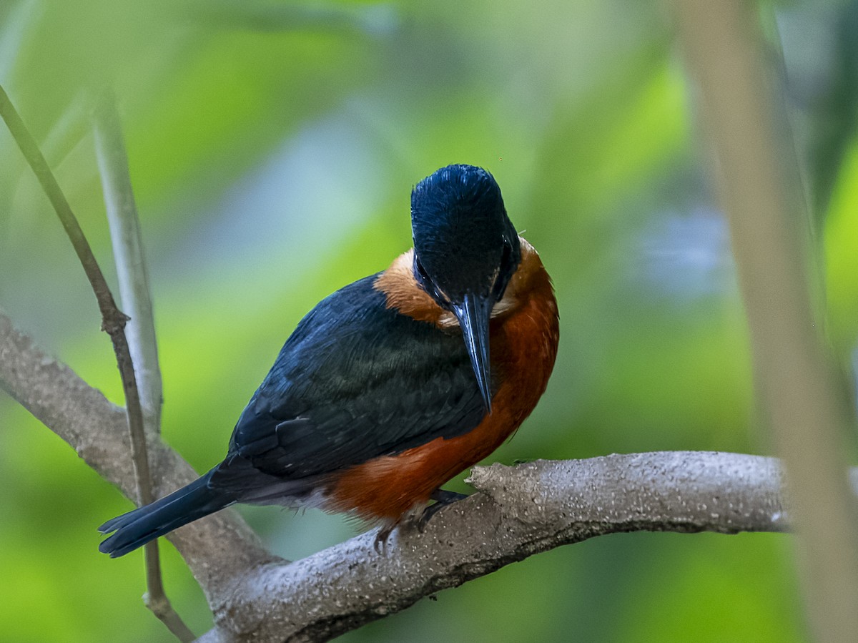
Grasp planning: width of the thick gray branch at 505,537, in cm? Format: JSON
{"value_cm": 1.7}
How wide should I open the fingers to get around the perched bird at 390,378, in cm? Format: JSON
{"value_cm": 4.7}
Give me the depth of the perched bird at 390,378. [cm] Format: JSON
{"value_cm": 29.5}
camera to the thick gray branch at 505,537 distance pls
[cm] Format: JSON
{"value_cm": 25.5}
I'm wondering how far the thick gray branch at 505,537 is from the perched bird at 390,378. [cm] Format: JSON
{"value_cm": 5.4}
